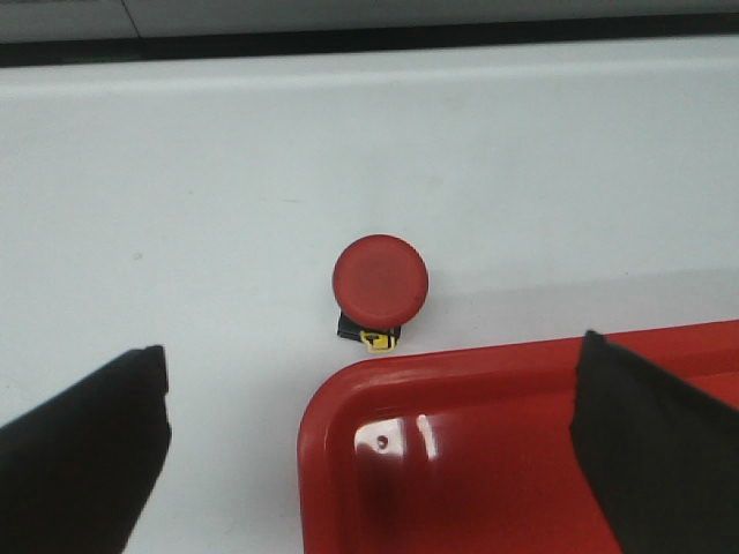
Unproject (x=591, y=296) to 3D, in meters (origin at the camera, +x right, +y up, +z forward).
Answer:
(0.118, -0.024, 0.304)

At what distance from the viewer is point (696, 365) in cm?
27.8

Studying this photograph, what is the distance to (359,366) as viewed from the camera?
0.258 meters

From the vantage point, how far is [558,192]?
0.323m

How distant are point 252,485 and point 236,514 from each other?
0.014 m

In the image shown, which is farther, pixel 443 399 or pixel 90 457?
pixel 443 399

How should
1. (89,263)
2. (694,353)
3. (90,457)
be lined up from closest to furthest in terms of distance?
(90,457) → (694,353) → (89,263)

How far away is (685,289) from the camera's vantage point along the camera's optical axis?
0.309 m

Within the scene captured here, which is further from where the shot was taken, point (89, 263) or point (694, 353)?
point (89, 263)

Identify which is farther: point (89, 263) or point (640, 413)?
point (89, 263)

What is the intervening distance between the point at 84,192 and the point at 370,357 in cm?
17.6

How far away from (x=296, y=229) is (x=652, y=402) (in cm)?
24.5

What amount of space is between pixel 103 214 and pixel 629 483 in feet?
0.949

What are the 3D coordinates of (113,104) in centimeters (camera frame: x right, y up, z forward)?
(-14.5, 8.3, 32.2)

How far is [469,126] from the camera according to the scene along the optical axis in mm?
333

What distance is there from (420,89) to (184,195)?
150 millimetres

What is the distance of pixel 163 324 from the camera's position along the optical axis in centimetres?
28.9

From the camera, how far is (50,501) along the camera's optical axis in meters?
0.069

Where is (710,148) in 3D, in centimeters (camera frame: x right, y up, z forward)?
(20.1, 6.1, 33.8)

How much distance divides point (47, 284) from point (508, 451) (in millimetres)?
246

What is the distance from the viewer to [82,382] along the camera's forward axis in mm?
84

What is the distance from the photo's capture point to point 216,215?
1.008 feet

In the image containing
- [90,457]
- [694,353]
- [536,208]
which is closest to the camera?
[90,457]
